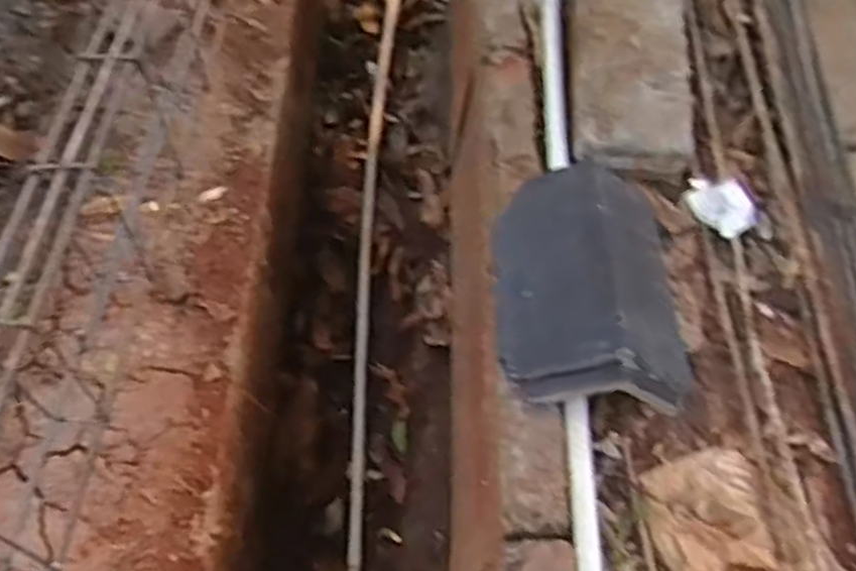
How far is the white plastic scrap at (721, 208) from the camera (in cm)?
120.7
